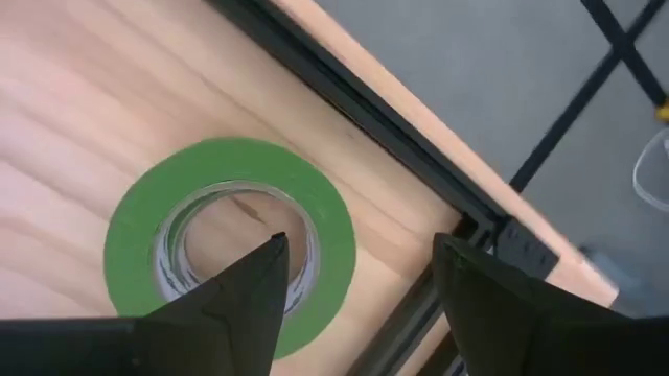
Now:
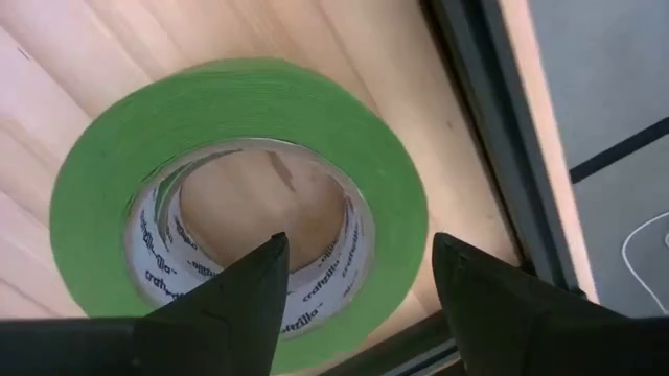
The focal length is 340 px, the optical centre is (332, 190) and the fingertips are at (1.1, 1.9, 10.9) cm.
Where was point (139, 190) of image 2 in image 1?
[153, 242]
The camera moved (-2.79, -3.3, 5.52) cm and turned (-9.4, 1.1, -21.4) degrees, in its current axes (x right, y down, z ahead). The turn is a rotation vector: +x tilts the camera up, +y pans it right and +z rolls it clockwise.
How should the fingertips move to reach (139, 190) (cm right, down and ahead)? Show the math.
Match in image 1: (153, 242)
Lens distortion: small
Without the rotation = (153, 242) rotated by (9.4, -1.1, 21.4) degrees = (147, 116)
Shift in y = 116 − 190 = -74 px
Pixels from centre = 116 − 190 = -74 px
Depth = (focal length × move down − pixels from centre × move ahead) ÷ shift = (340 × (-3.3) − (-74) × 5.52) ÷ (-74) = (-1122 − (-408.48)) ÷ (-74) = -713.52 ÷ (-74) = 9.6 cm
Right of the camera = (x − centre x) × depth ÷ focal length = (139 − 332) × 9.6 ÷ 340 = -5.4 cm
Down from the camera = (y − centre y) × depth ÷ focal length = (190 − 190) × 9.6 ÷ 340 = 0.0 cm
Offset = (right, down, depth) − fingertips = (-5.4, 0.0, 9.6) − (1.1, 1.9, 10.9) = (-6.5, -1.9, -1.3) cm
Would closing now pinch that exact spot? no
